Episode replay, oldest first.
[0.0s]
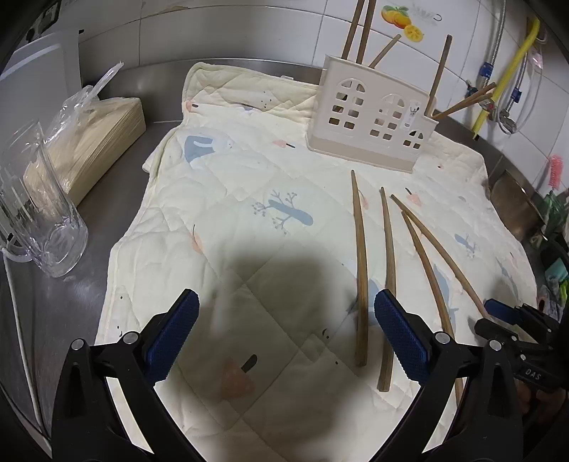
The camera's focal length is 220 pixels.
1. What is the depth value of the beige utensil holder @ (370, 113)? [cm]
25.2
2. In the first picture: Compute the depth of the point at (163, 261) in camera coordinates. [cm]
15.1
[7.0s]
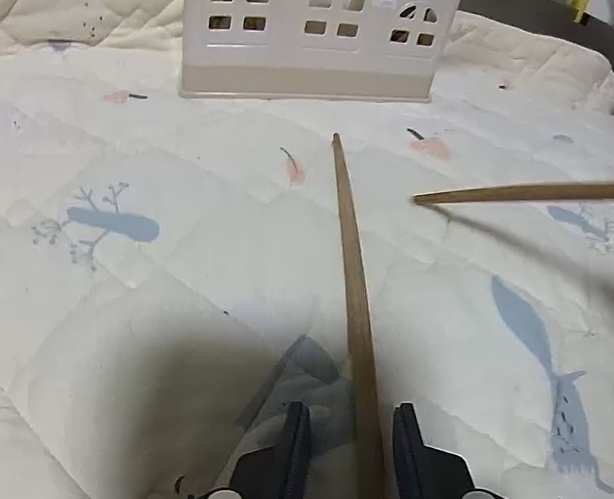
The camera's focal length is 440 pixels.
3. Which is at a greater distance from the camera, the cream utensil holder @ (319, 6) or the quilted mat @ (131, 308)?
cream utensil holder
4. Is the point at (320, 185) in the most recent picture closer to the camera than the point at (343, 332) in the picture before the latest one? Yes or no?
No
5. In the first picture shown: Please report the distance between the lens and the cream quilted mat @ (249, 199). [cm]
21.6
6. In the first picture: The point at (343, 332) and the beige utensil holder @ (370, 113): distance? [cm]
26.6
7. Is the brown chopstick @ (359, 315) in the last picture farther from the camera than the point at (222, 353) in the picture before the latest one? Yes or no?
Yes
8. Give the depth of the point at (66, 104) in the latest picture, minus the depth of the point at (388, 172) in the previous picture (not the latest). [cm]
-5.1
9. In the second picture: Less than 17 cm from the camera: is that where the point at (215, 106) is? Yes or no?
No
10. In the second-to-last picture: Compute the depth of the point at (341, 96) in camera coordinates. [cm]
23.9
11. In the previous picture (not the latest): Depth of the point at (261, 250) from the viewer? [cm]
17.9
